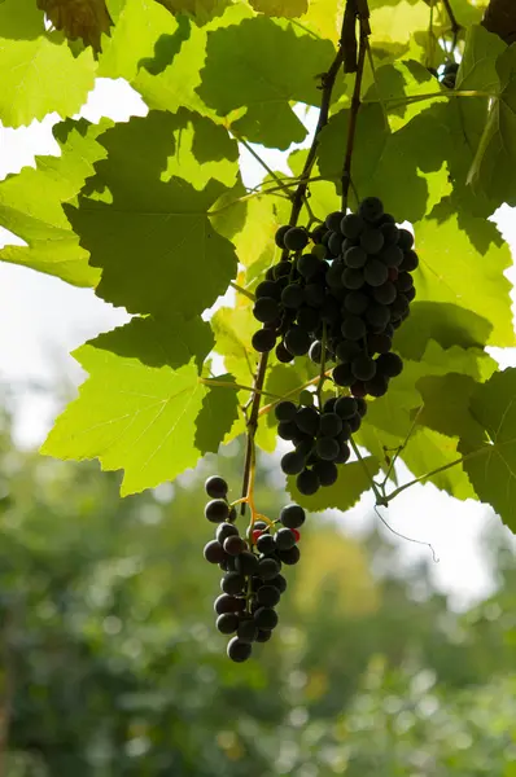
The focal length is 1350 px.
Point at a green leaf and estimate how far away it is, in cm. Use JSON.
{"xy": [157, 218], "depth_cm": 84.3}
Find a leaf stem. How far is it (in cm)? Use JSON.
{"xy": [368, 474], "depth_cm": 89.0}
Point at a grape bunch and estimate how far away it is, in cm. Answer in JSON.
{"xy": [341, 295], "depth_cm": 81.6}
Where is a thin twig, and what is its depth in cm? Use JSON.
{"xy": [353, 114], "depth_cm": 85.3}
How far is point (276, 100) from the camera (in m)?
0.918
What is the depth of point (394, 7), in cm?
97.7
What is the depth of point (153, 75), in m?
0.921
